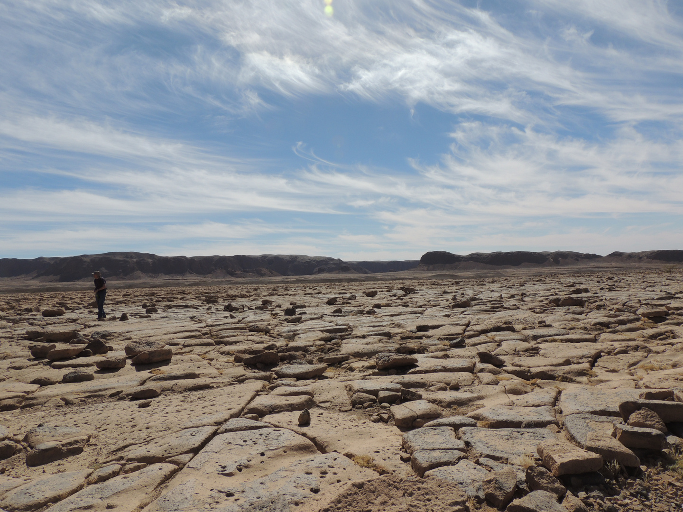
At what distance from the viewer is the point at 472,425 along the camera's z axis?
350cm

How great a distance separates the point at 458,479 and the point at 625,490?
3.25 ft

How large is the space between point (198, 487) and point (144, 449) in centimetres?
91

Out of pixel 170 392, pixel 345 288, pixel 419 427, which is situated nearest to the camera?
pixel 419 427

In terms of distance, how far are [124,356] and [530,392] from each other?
18.3ft

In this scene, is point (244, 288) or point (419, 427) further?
point (244, 288)

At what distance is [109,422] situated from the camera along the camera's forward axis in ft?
13.1

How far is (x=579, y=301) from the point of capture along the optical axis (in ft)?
34.2

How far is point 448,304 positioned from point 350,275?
59327 millimetres

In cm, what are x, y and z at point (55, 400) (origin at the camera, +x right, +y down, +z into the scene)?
(-325, 165, 472)

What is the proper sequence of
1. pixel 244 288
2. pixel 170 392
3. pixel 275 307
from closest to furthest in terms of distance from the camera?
pixel 170 392
pixel 275 307
pixel 244 288

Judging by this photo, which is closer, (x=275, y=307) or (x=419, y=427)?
(x=419, y=427)

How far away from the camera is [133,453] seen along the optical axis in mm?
3232

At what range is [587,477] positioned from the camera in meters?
2.62

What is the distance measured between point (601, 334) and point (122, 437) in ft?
23.0

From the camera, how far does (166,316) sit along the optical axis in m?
11.9

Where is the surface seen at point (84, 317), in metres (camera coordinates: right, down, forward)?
(-7.55, 1.82, 12.20)

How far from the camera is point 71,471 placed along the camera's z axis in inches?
119

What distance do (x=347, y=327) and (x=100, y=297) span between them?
7.89m

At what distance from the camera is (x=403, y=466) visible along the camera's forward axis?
2.92 metres

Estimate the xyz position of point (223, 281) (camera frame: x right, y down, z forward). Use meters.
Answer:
(-14.90, 3.25, 52.25)

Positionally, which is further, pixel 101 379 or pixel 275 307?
pixel 275 307

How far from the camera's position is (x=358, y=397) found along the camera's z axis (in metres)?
4.38
